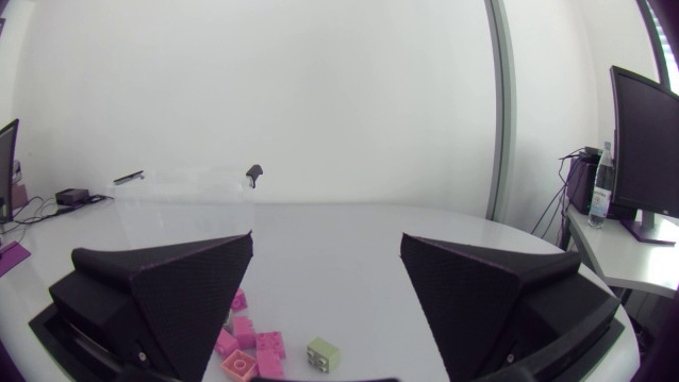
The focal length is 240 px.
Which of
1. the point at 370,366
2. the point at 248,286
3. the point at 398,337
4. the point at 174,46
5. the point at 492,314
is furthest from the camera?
the point at 174,46

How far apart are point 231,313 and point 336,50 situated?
0.757 m

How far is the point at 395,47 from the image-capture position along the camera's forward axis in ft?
2.290

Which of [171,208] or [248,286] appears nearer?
[171,208]

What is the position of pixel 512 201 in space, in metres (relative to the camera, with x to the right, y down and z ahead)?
(0.788, 0.059, 0.899)

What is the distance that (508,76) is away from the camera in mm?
512

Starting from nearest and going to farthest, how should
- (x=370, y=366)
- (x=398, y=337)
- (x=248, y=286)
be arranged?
(x=370, y=366) < (x=398, y=337) < (x=248, y=286)

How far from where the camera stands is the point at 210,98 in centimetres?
68.9

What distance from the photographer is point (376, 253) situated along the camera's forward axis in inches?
19.12

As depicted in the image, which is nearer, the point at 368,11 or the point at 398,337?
the point at 398,337

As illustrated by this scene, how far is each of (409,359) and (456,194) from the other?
753 mm

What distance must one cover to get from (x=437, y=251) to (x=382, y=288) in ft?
1.081

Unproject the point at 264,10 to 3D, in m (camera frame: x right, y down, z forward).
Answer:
(-0.249, -0.610, 0.622)

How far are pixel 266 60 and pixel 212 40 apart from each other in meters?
0.227

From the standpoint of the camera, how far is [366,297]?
1.146 ft

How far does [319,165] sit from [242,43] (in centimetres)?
50.1

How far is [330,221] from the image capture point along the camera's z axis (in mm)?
656

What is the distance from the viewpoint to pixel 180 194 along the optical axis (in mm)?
297

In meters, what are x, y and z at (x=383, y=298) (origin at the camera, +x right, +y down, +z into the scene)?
(0.069, 0.166, 0.345)

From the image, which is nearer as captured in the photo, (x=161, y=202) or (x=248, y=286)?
(x=161, y=202)

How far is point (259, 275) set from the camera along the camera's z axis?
0.398 m

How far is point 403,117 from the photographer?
0.766 metres

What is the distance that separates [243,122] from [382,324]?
0.699 metres
